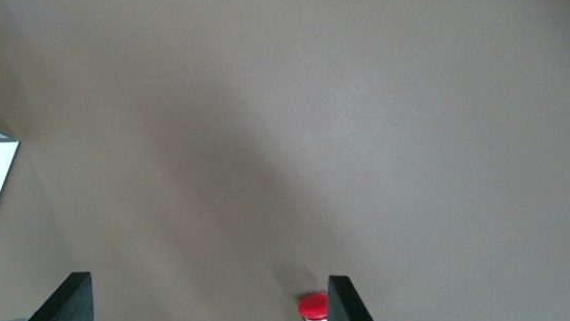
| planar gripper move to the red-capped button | right: 8.7 centimetres, down: 13.9 centimetres |
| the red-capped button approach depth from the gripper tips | 22.6 centimetres |
